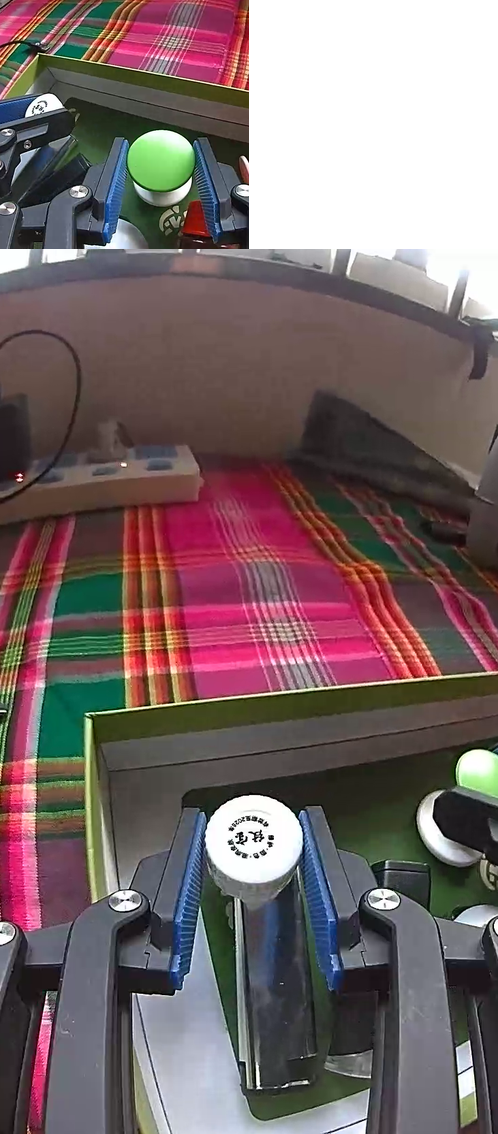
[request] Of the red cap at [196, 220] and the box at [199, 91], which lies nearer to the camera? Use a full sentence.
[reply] Of the box at [199, 91] and the red cap at [196, 220], the one nearer the lens is the red cap.
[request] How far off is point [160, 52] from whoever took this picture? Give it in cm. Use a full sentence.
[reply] From where the picture was taken, point [160, 52] is about 20.0 cm away.
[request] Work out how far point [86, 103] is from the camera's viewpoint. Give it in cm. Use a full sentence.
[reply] The depth of point [86, 103] is 19.1 cm.
